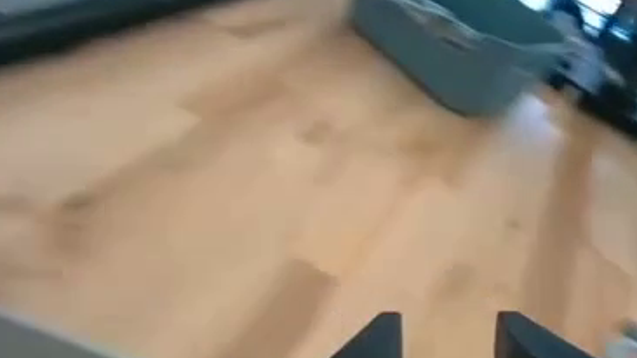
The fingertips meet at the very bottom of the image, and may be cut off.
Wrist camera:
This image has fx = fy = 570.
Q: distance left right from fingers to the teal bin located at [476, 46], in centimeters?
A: right: 5.0 centimeters
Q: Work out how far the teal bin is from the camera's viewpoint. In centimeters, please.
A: 46.3 centimeters
